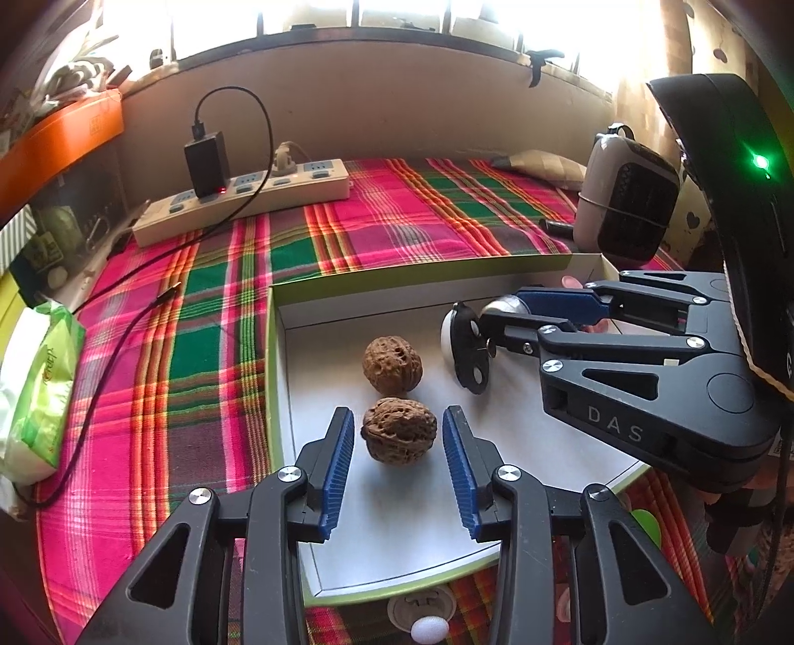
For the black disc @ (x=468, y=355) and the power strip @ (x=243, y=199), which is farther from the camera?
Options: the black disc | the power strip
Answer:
the power strip
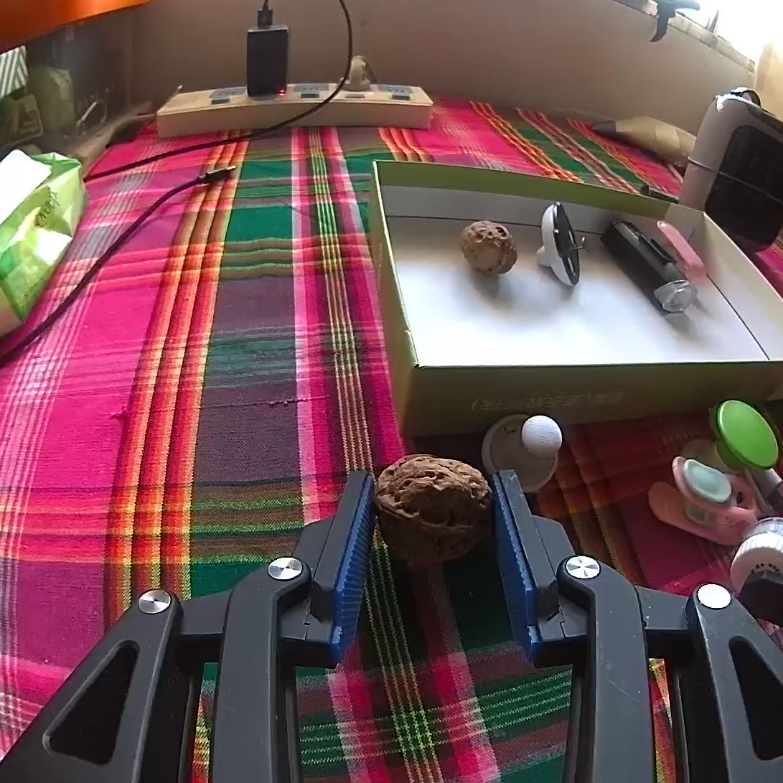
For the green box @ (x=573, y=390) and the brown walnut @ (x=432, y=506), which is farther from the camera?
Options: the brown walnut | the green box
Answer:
the green box
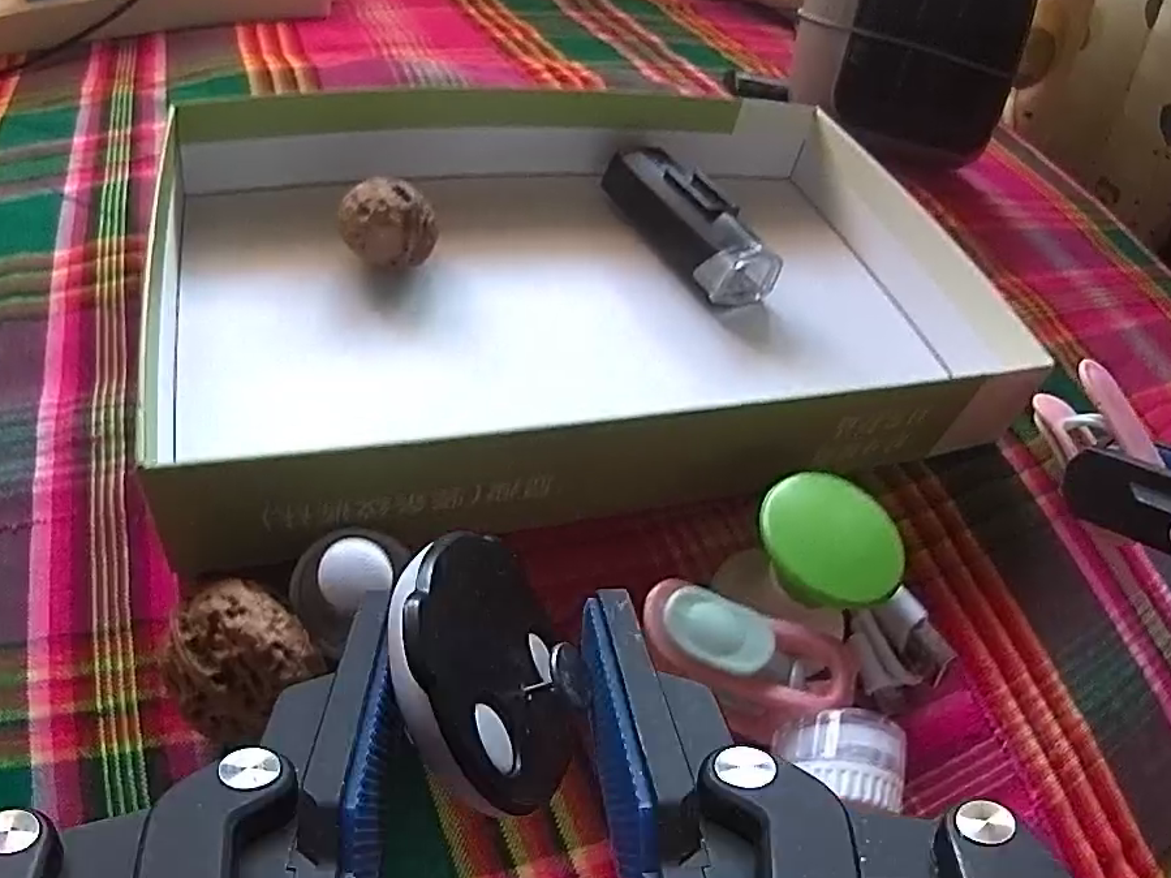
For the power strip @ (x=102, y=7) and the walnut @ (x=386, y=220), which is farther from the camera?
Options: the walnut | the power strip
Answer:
the power strip
